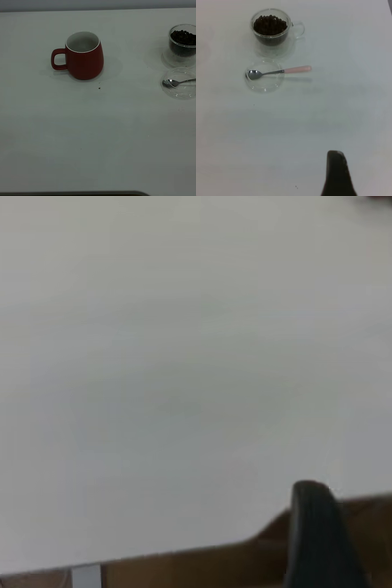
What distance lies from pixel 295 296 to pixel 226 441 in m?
0.17

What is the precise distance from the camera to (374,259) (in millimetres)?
561

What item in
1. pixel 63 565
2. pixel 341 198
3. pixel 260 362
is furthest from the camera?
pixel 341 198

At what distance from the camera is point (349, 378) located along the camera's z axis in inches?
20.15

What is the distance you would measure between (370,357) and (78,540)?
313 mm

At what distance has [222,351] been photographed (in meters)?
0.53

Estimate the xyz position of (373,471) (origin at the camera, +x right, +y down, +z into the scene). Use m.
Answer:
(0.156, 0.070, 0.478)

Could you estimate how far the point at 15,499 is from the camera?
1.555ft

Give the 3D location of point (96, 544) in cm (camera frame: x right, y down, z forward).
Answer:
(-8.3, 12.7, 45.9)

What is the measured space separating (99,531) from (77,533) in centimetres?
1.8

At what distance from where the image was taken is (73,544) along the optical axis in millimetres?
459

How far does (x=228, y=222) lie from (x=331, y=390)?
0.21 metres

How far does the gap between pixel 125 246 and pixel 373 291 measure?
0.846ft

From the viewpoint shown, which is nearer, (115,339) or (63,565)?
(63,565)

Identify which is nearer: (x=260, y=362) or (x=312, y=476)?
(x=312, y=476)

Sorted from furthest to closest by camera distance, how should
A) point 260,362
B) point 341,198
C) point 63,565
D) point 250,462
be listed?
point 341,198
point 260,362
point 250,462
point 63,565

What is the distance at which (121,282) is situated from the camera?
1.822 feet

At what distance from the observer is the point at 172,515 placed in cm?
46.6

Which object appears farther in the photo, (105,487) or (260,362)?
(260,362)

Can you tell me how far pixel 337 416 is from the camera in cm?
49.8

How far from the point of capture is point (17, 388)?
513 mm

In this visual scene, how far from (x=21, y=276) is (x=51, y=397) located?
5.45 inches

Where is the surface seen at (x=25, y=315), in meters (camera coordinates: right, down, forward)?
(-0.167, -0.075, 0.542)
